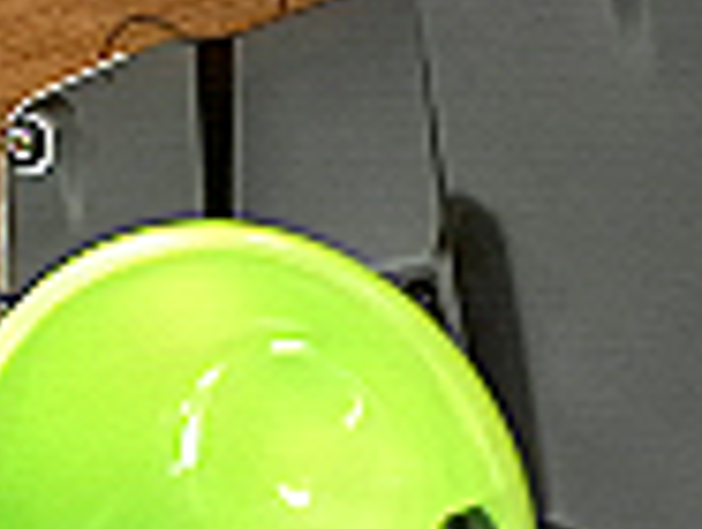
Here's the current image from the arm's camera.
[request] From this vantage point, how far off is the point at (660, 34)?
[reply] about 38.4 cm
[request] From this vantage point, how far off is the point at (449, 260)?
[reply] about 37.9 cm
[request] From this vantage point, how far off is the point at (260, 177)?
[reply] about 54.9 cm
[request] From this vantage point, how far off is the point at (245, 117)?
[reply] about 56.8 cm
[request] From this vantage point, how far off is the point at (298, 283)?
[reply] about 13.3 cm
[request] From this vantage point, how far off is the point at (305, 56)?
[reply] about 55.2 cm
